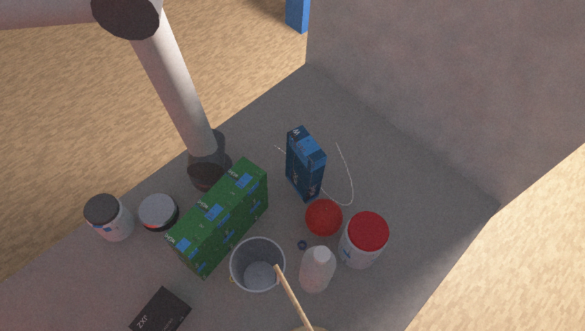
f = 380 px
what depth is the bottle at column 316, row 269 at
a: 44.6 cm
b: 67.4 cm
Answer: b
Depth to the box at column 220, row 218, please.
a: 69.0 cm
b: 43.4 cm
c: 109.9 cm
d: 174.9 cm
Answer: a
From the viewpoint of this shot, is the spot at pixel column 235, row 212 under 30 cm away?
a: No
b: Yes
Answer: a
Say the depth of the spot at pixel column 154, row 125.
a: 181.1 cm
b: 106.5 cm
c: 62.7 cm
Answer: a
